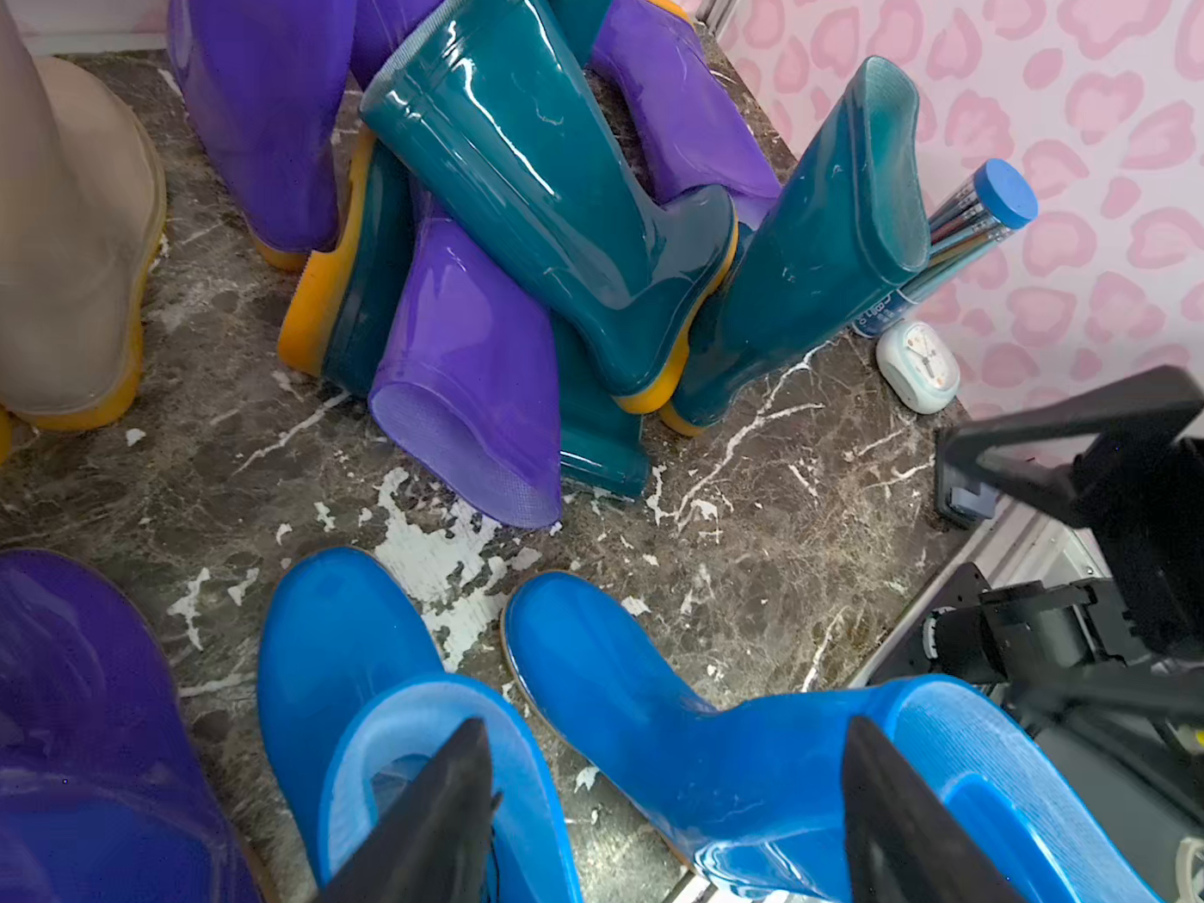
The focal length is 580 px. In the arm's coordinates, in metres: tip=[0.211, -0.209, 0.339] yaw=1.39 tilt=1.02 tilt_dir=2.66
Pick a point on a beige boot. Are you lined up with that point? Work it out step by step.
Beige boot: pixel (9, 163)
Where the gripper would land, going straight down: (555, 744)
Offset right in the picture ≈ -0.203 m
Offset up in the picture ≈ 0.181 m
Picture right, in the arm's axes = (cos(yaw), sin(yaw)) = (cos(1.39), sin(1.39)) = (0.180, 0.984)
Picture up, in the arm's axes = (-sin(yaw), cos(yaw)) = (-0.984, 0.180)
Move = offset right × picture right + offset up × picture up = -0.203 × (0.180, 0.984) + 0.181 × (-0.984, 0.180) = (-0.215, -0.167) m
Goal = tip + move = (0.211, -0.209) + (-0.215, -0.167) = (-0.004, -0.376) m
Distance to move = √((-0.215)² + (-0.167)²) = 0.272 m
Lined up (within 0.02 m)? 0.272 ≥ 0.02, so no
